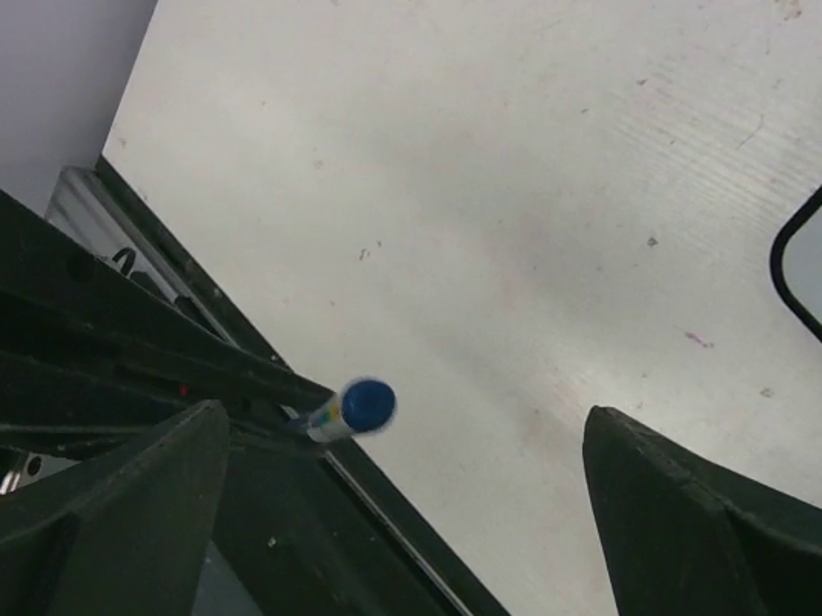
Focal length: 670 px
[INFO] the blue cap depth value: 0.124 m.
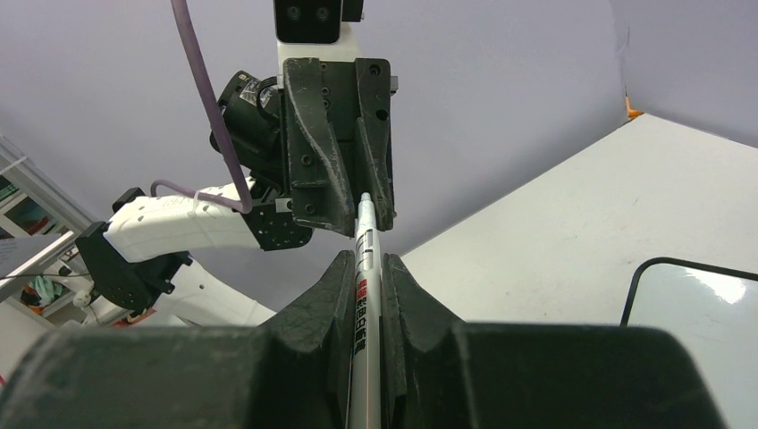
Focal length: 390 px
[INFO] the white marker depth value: 0.094 m.
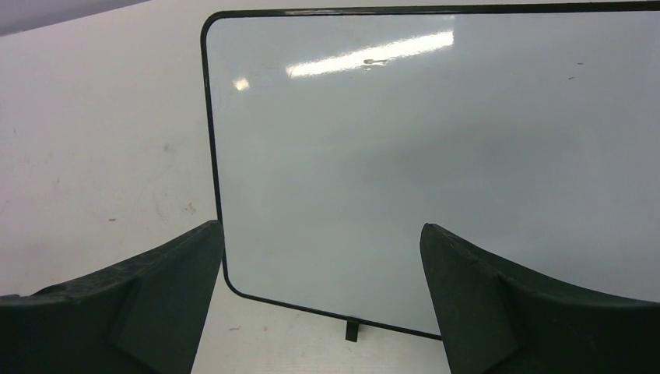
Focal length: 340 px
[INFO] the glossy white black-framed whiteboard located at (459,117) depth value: 0.267 m.
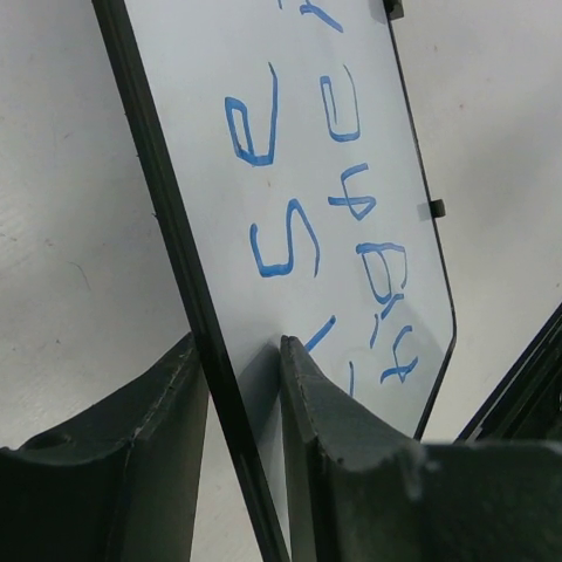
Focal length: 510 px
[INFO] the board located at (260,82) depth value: 0.165 m.
